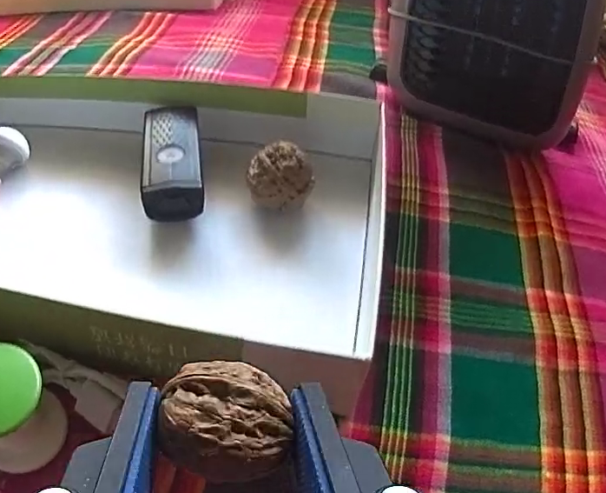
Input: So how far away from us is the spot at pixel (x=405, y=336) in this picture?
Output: 19.9 cm
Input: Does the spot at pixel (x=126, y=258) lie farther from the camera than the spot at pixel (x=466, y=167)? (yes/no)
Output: no
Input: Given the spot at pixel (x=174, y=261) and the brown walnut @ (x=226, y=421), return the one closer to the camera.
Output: the brown walnut @ (x=226, y=421)
